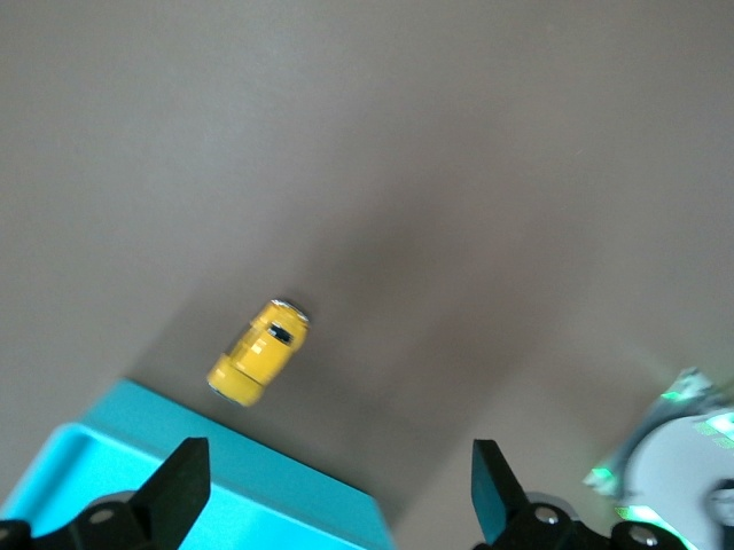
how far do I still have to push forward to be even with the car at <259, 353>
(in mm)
213 mm.
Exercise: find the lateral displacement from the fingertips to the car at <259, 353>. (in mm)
Left: 84 mm.
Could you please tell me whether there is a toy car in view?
Yes, there is.
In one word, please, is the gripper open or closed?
Open
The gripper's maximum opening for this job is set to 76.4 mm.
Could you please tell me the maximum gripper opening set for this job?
76.4 mm
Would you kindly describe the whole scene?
A small yellow toy car sits on a plain grey-brown surface, next to a bright blue object with a raised edge. Two black gripper fingers show along the bottom of the photo. At the lower right is a rounded, whitish object with glowing green lights around it.
